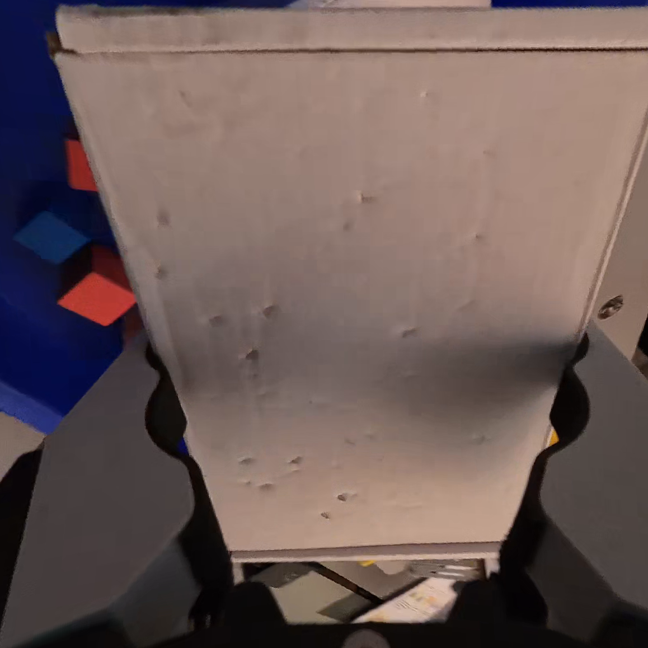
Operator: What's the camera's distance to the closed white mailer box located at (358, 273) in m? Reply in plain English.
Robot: 0.098 m.
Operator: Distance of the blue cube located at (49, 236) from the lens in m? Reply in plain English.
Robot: 0.212 m or so.
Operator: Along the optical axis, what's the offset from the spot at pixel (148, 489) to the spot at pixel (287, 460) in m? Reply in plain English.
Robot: by 0.052 m
